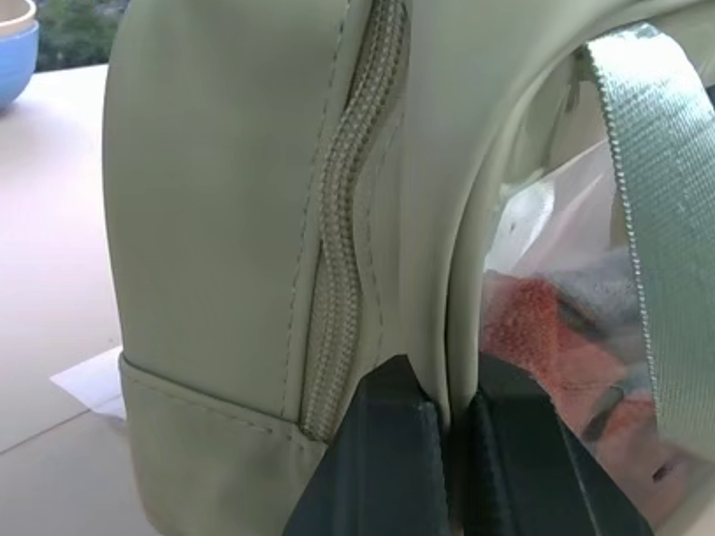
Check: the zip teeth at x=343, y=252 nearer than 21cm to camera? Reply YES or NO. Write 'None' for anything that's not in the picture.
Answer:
YES
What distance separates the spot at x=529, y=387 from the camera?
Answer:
8.3cm
